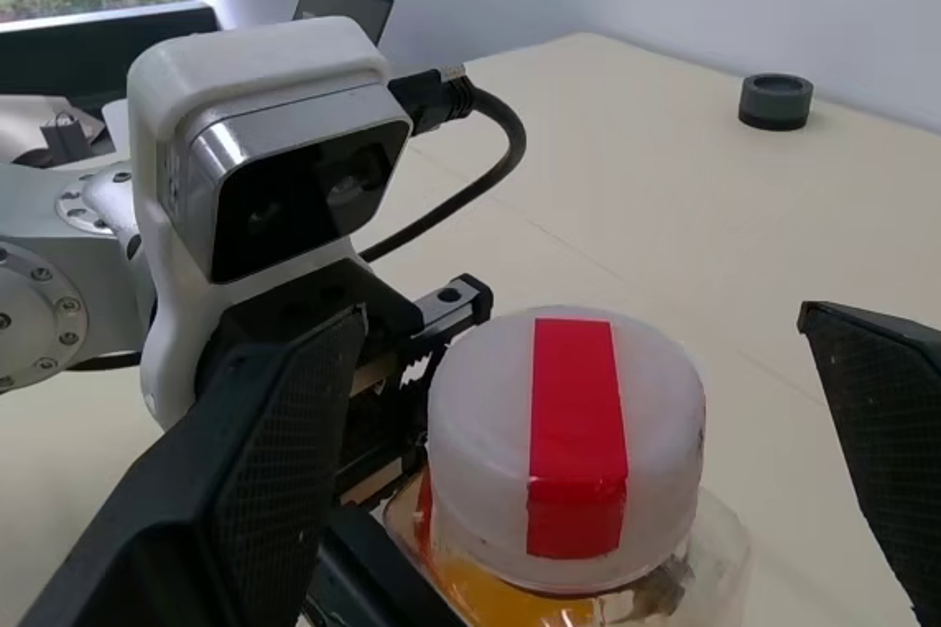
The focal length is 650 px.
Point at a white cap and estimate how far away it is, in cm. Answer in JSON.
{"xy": [568, 413], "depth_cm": 8.6}
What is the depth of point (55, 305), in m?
0.18
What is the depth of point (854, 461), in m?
0.09
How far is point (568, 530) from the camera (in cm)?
8.2
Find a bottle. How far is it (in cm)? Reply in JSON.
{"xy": [556, 517], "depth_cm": 8.1}
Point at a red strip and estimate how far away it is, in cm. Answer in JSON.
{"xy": [579, 463], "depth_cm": 8.1}
